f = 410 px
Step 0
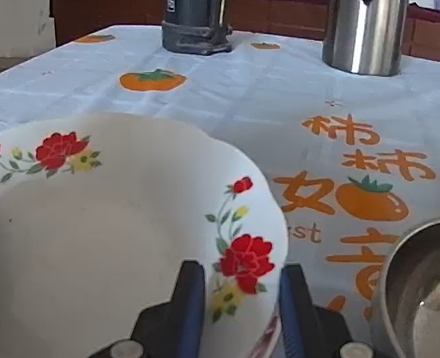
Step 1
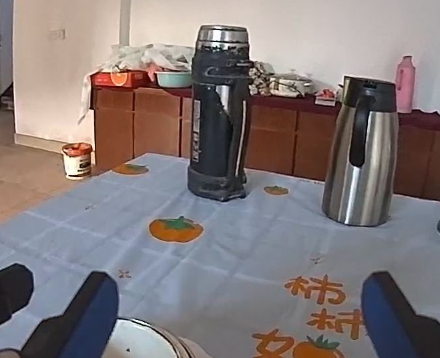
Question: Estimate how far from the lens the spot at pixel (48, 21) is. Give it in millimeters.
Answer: 3547

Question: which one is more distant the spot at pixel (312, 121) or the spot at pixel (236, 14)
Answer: spot at pixel (236, 14)

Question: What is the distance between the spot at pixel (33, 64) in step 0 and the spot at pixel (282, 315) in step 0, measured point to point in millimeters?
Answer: 653

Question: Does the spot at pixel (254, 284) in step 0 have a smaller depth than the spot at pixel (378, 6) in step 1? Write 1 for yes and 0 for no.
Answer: 1

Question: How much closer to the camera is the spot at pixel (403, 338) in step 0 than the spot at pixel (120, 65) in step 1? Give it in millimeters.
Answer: 2766

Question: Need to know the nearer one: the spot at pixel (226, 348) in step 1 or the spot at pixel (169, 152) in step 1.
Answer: spot at pixel (226, 348) in step 1

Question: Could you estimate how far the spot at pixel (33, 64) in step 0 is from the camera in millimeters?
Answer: 622

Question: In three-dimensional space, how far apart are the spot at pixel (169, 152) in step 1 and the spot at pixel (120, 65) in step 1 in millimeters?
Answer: 775

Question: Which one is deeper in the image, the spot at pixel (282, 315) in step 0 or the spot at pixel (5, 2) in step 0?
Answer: spot at pixel (5, 2) in step 0

